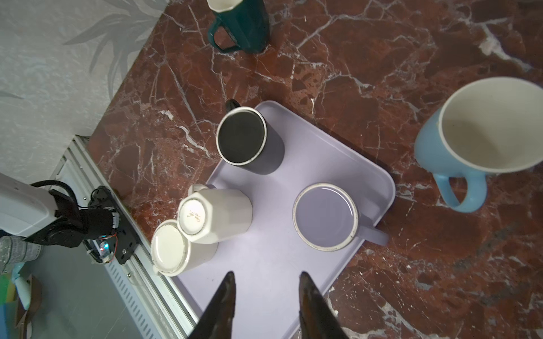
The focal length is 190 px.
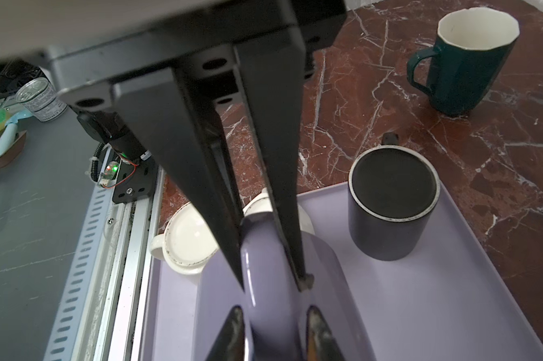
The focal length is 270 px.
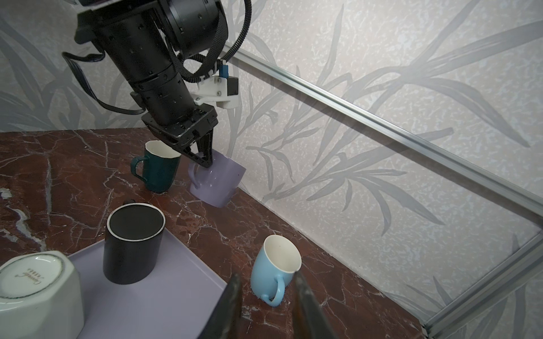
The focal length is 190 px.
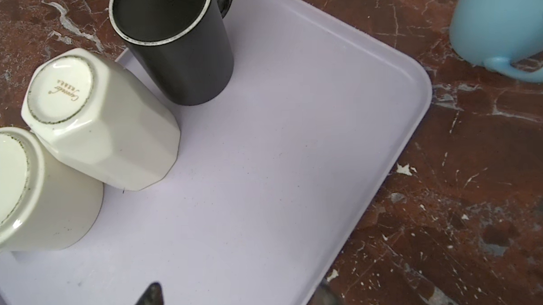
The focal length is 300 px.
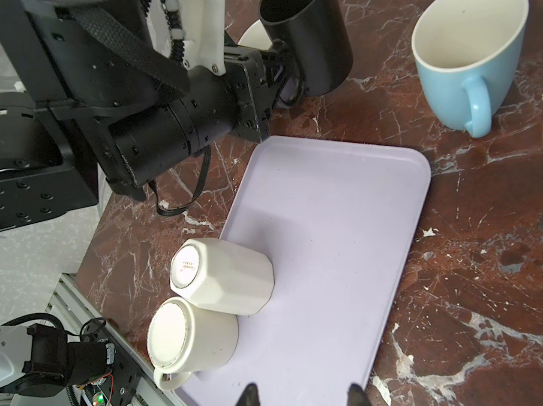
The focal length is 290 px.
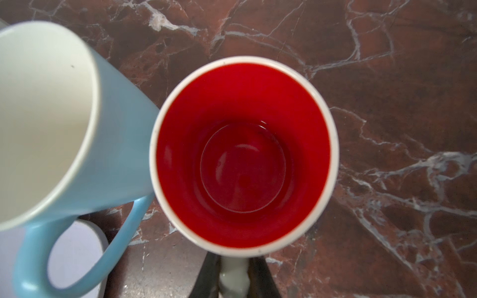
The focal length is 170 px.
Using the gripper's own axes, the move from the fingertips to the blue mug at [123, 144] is 5.1 cm left, 5.6 cm up and 0.7 cm forward.
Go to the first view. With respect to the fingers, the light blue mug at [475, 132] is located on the right.
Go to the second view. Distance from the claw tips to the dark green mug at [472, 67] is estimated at 37.0 cm.
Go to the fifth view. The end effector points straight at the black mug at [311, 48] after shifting 1.0 cm right and 11.4 cm up.
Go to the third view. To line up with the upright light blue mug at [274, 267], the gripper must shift right.
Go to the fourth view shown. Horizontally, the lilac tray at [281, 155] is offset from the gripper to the right.
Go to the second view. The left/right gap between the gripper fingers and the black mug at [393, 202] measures 10.8 cm right.
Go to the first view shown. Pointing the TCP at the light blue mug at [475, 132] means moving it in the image up.
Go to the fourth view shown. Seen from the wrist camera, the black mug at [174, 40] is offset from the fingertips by 4.5 cm left.
